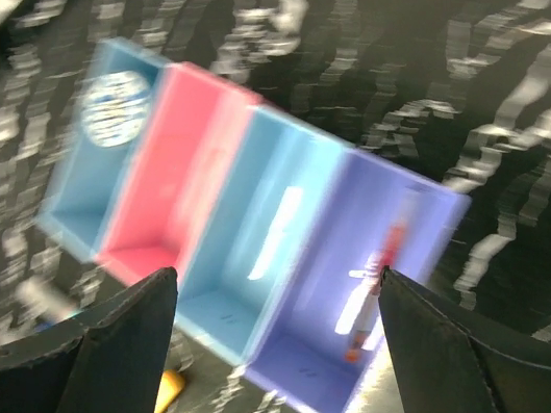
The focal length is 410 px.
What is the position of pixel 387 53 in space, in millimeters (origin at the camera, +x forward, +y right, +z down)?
(320, 87, -119)

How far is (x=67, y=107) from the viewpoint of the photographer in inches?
17.93

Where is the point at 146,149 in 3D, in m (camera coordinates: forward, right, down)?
(0.315, -0.099, -0.044)

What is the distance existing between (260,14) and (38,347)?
13.72 inches

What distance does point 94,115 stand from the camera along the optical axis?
0.338 m

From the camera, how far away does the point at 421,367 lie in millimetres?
103

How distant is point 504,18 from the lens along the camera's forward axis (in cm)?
28.9

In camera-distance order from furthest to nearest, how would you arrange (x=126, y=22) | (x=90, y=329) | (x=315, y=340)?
(x=126, y=22), (x=315, y=340), (x=90, y=329)

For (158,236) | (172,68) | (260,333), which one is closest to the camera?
(260,333)

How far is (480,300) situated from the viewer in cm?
29.0

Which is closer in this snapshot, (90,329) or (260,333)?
(90,329)

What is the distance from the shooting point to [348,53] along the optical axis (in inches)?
13.08

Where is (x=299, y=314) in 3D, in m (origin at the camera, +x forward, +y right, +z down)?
(0.335, 0.020, 0.090)

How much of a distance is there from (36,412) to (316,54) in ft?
1.081

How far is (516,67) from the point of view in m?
0.285

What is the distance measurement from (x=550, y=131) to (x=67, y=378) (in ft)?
1.031

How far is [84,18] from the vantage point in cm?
44.7

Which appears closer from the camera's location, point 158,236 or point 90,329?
point 90,329

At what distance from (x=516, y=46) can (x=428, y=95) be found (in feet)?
0.211

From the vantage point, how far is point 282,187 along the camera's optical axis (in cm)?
34.6

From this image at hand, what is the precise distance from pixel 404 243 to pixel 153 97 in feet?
0.725

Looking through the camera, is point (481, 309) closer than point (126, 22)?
Yes

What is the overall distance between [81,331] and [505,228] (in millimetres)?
285
